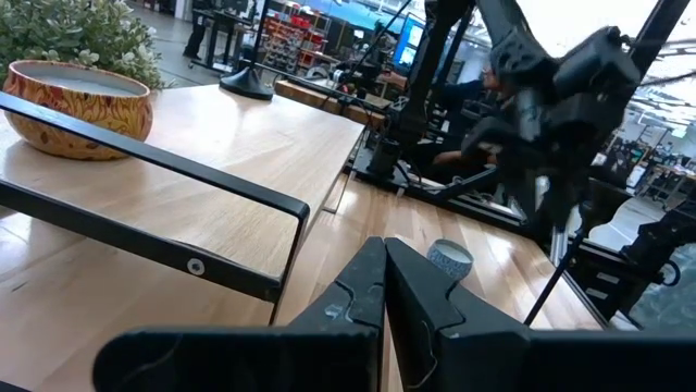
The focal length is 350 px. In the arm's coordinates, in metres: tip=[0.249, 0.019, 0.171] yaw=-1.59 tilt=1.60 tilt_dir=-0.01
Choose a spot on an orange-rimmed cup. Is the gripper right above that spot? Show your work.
Orange-rimmed cup: pixel (100, 97)
Spot straight below the gripper: below the image
Gap right in the image ≈ -0.163 m
Gap up in the image ≈ 0.114 m
Image right, in the arm's axes = (cos(yaw), sin(yaw)) = (cos(-1.59), sin(-1.59)) = (-0.019, -1.000)
Image up, in the arm's axes = (-sin(yaw), cos(yaw)) = (1.000, -0.019)
Move = gap right · image right + gap up · image up = -0.163 · (-0.019, -1.000) + 0.114 · (1.000, -0.019) = (0.117, 0.161) m
Goal = tip + move = (0.249, 0.019) + (0.117, 0.161) = (0.366, 0.180) m
Distance to move = √(0.117² + 0.161²) = 0.199 m
Lined up (within 0.02 m)? 0.199 ≥ 0.02, so no
